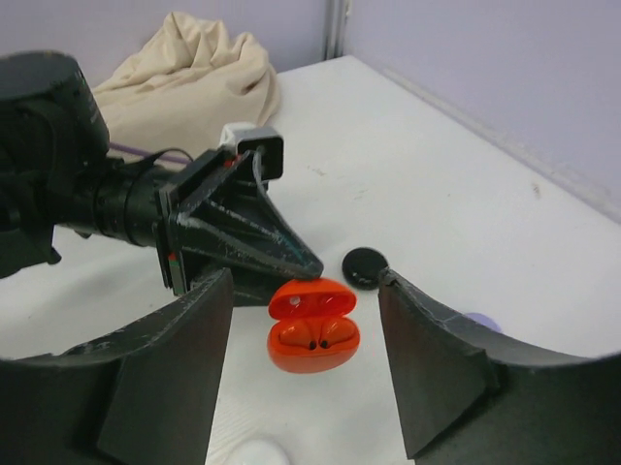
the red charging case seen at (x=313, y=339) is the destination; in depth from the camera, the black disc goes closer
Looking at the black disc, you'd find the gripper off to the left in this shot.
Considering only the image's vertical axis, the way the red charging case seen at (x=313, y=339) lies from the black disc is down.
